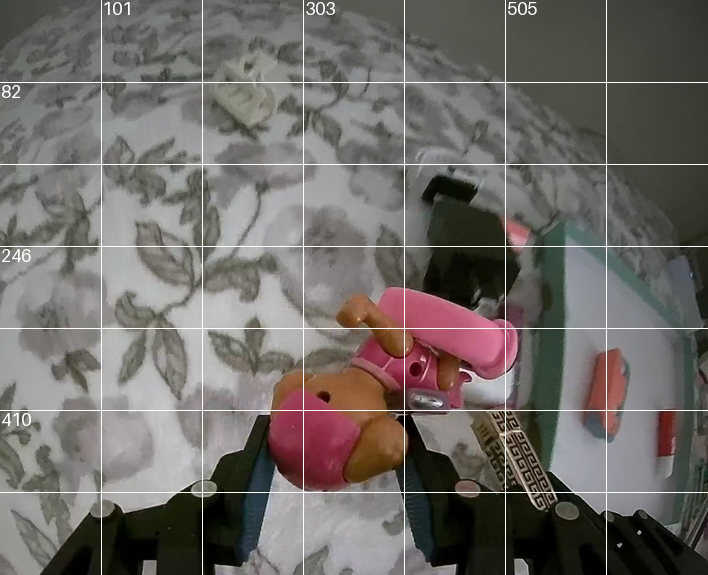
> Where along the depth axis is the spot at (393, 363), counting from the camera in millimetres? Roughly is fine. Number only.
111
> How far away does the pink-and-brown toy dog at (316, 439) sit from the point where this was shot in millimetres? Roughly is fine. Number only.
87
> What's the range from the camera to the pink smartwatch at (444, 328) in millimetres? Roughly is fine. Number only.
111
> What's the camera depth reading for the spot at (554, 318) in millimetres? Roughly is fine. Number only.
218
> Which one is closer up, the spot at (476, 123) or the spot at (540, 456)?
spot at (540, 456)
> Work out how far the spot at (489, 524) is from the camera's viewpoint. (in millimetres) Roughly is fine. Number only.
58
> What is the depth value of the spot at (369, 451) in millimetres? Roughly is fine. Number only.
87
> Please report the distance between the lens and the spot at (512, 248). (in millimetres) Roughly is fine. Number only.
168
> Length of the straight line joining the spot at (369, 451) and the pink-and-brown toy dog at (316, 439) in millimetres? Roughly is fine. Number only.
15
